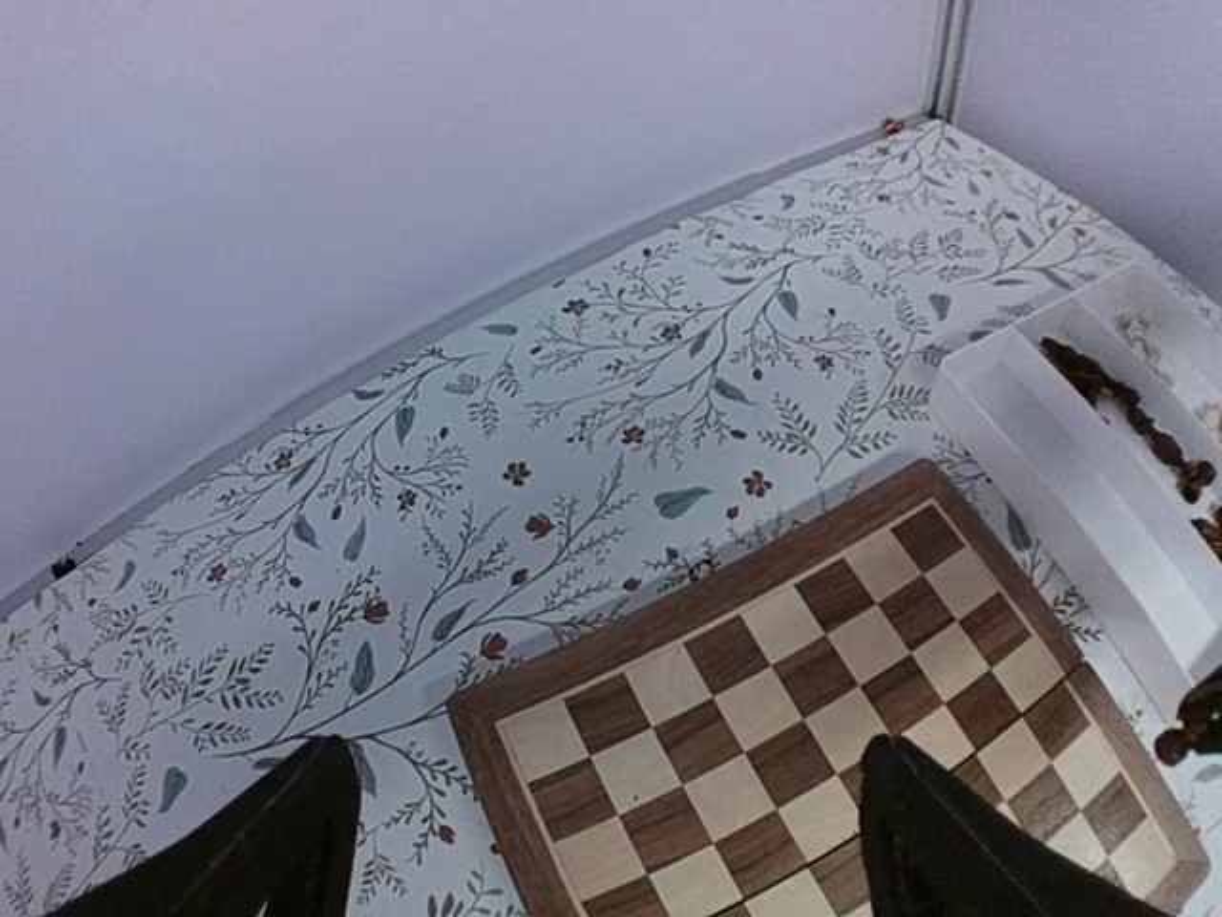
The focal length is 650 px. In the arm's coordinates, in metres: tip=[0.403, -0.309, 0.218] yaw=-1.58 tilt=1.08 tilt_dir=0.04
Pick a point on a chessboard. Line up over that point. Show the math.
Chessboard: at (663, 765)
Spot straight below the gripper: (650, 830)
Gap right in the picture ~ 0.007 m
Gap up in the picture ~ 0.029 m
Picture right, in the arm's axes = (cos(yaw), sin(yaw)) = (cos(-1.58), sin(-1.58)) = (-0.009, -1.000)
Picture up, in the arm's axes = (-sin(yaw), cos(yaw)) = (1.000, -0.009)
Move = gap right * picture right + gap up * picture up = 0.007 * (-0.009, -1.000) + 0.029 * (1.000, -0.009) = (0.029, -0.007) m
Target = tip + move = (0.403, -0.309) + (0.029, -0.007) = (0.432, -0.316) m
Distance to move = sqrt(0.029**2 + (-0.007)**2) = 0.030 m
Lined up already (within 0.02 m)? 0.030 >= 0.02, so no
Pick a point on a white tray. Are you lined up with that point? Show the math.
White tray: at (1072, 467)
Spot straight below the gripper: (650, 830)
Gap right in the picture ~ 0.276 m
Gap up in the picture ~ 0.179 m
Picture right, in the arm's axes = (cos(yaw), sin(yaw)) = (cos(-1.58), sin(-1.58)) = (-0.009, -1.000)
Picture up, in the arm's axes = (-sin(yaw), cos(yaw)) = (1.000, -0.009)
Move = gap right * picture right + gap up * picture up = 0.276 * (-0.009, -1.000) + 0.179 * (1.000, -0.009) = (0.177, -0.278) m
Target = tip + move = (0.403, -0.309) + (0.177, -0.278) = (0.580, -0.587) m
Distance to move = sqrt(0.177**2 + (-0.278)**2) = 0.330 m
Lined up (within 0.02 m)? 0.330 >= 0.02, so no
